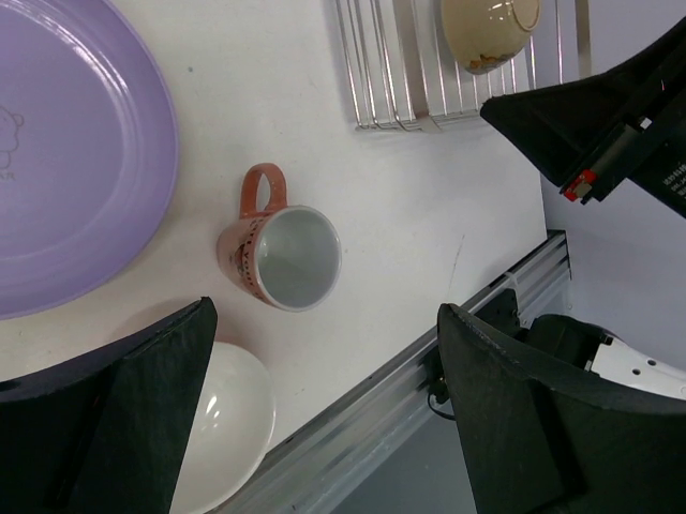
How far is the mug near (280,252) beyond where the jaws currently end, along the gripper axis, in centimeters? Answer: 14.3 cm
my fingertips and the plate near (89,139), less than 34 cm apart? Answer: yes
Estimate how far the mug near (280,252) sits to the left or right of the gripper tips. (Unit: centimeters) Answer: 4.6 cm left
